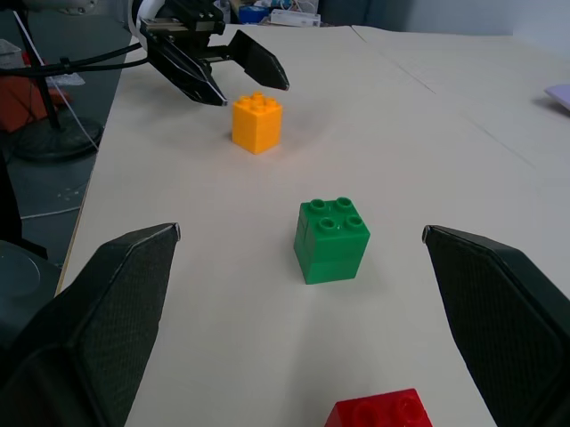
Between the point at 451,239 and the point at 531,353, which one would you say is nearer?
the point at 531,353

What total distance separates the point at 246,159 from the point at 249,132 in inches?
0.87

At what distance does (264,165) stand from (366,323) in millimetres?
150

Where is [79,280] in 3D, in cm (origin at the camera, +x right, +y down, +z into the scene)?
(-3.7, 1.2, 6.3)

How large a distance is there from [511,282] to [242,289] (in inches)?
5.57

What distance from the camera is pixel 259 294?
0.188m

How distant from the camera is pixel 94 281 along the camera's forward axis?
63 mm

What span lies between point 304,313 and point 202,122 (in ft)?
0.695

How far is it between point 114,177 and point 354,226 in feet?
0.574

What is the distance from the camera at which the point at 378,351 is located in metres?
0.167

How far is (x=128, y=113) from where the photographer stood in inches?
12.66

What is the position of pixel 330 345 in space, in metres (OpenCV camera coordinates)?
(0.024, 0.064, 0.168)

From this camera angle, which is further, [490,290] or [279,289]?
[279,289]

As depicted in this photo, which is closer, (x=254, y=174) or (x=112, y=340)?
(x=112, y=340)

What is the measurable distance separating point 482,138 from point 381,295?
0.820 ft

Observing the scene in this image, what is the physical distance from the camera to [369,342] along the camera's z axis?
171mm

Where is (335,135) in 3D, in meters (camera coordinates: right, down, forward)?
(0.051, -0.072, 0.331)

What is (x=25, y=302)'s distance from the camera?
0.301 meters

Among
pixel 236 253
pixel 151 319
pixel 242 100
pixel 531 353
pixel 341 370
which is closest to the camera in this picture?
pixel 531 353

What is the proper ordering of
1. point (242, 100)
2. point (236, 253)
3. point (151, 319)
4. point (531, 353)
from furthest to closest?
point (242, 100), point (236, 253), point (151, 319), point (531, 353)

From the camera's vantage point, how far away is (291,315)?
180mm

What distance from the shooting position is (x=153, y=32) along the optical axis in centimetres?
26.8

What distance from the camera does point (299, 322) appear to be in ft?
0.580
